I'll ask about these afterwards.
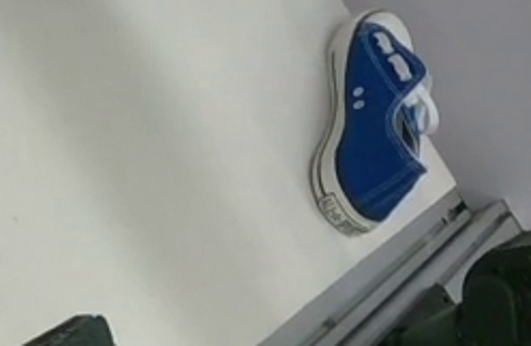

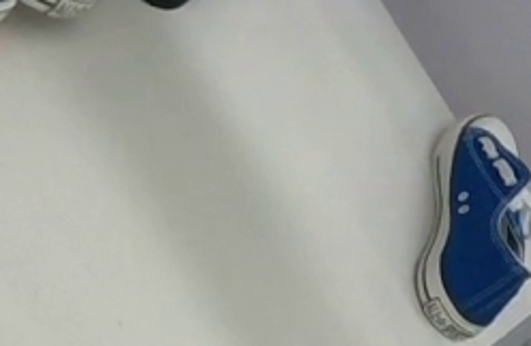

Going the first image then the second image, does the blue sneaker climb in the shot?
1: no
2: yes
1

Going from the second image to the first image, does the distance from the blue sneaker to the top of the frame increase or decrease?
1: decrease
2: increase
1

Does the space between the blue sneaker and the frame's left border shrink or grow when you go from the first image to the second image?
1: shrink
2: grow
2

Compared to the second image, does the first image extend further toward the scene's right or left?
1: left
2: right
2

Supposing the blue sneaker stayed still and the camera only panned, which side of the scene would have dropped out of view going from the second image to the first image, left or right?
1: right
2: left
2

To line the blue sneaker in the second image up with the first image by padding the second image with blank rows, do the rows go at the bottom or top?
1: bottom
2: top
1

